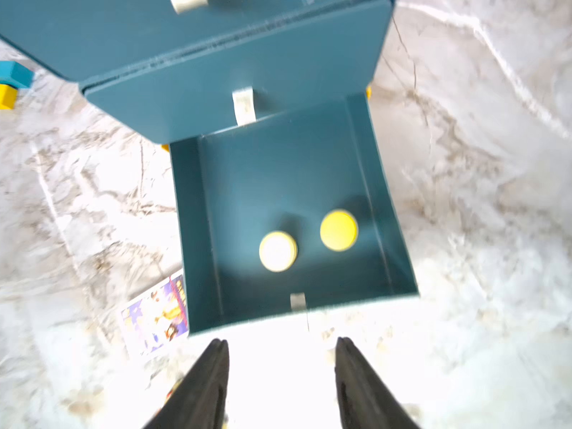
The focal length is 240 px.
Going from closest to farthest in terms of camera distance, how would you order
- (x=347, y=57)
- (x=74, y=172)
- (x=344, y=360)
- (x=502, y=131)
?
(x=344, y=360), (x=347, y=57), (x=502, y=131), (x=74, y=172)

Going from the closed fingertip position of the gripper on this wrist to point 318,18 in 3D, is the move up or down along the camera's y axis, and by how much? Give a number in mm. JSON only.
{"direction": "up", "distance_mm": 142}

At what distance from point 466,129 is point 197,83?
260 mm

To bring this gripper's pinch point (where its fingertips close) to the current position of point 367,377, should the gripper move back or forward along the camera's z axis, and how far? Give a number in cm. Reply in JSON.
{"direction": "back", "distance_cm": 2.2}

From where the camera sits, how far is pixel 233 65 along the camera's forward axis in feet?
0.459

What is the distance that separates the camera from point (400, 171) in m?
0.252

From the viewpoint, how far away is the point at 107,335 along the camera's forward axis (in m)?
0.273

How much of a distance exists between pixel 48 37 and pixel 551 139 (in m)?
0.387

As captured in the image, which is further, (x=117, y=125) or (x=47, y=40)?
(x=117, y=125)

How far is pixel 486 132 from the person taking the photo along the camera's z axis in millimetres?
245

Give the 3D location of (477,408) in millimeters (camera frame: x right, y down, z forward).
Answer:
(166, 156, 212)

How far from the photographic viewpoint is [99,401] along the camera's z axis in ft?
0.863

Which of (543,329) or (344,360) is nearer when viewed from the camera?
(344,360)

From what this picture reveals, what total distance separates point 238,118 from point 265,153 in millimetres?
112

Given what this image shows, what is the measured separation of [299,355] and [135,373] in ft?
0.601

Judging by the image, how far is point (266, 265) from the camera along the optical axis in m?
0.232

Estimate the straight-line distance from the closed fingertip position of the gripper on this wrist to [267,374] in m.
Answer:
0.178

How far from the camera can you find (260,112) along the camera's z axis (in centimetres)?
18.8

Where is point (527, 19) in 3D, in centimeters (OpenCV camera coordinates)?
(25.4, -19.2, 25.6)

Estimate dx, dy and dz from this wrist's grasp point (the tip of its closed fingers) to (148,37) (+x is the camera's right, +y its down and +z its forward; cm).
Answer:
(-6.6, -13.0, 2.0)

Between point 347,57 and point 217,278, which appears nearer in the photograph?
point 347,57

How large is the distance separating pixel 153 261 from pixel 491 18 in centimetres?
45.2

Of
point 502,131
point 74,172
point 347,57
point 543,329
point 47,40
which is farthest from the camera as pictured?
point 74,172

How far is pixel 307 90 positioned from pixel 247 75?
0.046 meters

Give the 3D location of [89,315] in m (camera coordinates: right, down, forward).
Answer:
(-0.233, 0.112, 0.280)

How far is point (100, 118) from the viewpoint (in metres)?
0.321

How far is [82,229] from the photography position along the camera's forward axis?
0.299m
